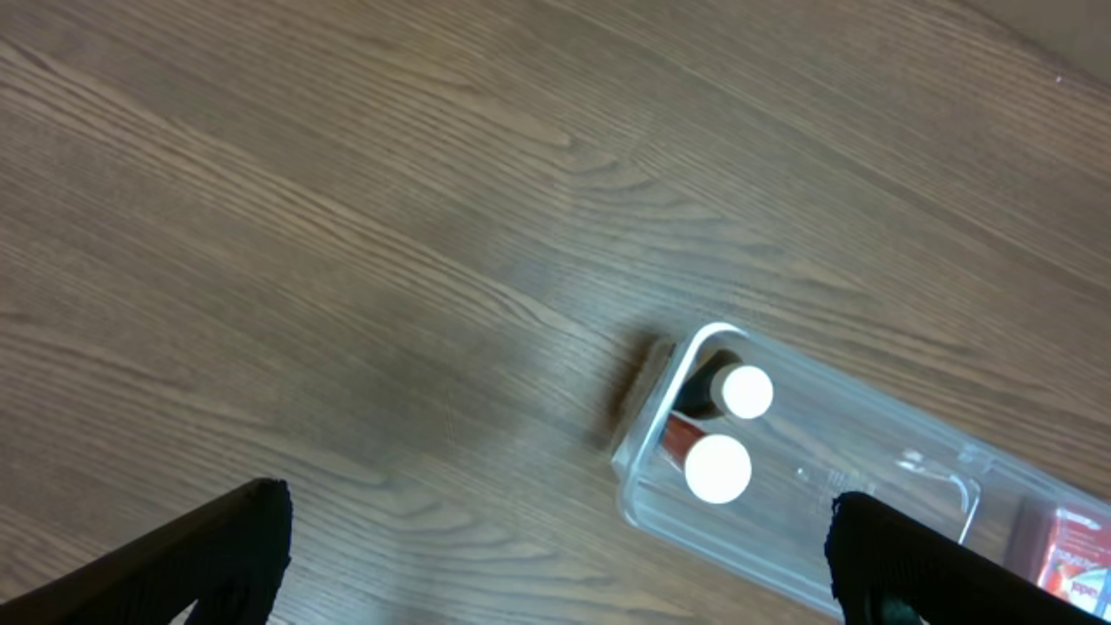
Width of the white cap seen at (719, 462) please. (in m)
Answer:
roughly 0.034 metres
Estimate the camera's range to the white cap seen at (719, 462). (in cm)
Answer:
roughly 28.4 centimetres
